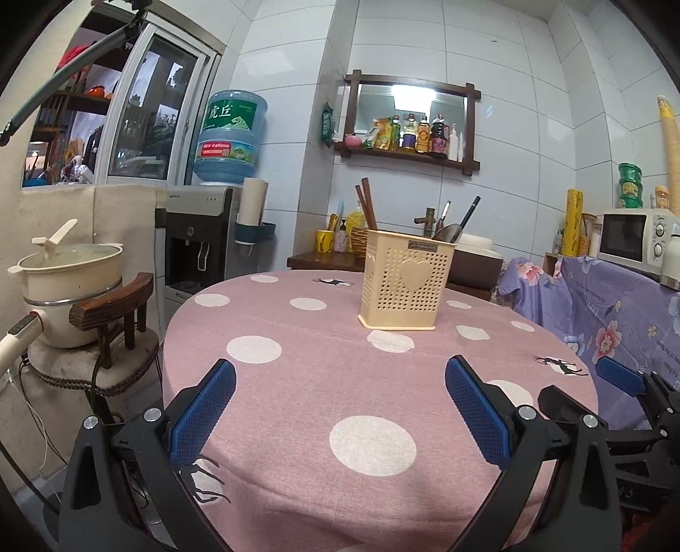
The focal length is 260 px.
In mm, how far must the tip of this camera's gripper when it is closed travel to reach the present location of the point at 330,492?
99

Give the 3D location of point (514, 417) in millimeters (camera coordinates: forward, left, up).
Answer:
(61, -55, -42)

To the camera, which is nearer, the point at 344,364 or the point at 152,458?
the point at 152,458

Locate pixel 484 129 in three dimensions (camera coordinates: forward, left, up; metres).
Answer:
(1.084, -0.789, 0.855)

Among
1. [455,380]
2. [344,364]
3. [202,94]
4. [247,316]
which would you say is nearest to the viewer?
[455,380]

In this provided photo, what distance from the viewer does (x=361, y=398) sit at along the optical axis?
0.776 feet

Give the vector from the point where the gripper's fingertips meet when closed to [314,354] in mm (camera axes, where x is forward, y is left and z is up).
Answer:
(182, 32, -51)

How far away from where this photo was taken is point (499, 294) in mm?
832

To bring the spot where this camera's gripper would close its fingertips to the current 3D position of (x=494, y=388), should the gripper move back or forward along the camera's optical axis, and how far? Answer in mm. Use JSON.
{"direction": "back", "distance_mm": 52}

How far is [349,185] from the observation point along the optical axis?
4.382 feet

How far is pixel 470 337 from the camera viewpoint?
16.36 inches

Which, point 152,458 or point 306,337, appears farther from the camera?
point 306,337

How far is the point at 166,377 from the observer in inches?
8.33

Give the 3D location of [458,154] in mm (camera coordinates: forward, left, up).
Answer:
(1101, -594, 659)

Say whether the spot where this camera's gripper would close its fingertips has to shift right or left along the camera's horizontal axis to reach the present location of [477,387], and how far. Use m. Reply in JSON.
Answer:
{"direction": "right", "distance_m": 0.051}

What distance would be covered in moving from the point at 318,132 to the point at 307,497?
122.3cm

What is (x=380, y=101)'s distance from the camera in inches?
46.93

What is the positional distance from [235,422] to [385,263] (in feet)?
0.96

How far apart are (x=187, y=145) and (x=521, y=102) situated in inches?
71.26

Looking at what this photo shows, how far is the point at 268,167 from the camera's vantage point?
100.6 centimetres

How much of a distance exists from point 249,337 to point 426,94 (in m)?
1.51

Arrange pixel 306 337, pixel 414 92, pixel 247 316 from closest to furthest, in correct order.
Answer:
1. pixel 306 337
2. pixel 247 316
3. pixel 414 92

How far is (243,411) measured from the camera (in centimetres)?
19.4

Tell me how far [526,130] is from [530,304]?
3.474ft

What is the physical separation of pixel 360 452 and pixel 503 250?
1.40 meters

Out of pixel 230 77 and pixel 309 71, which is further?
pixel 230 77

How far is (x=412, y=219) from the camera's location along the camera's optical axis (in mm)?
1299
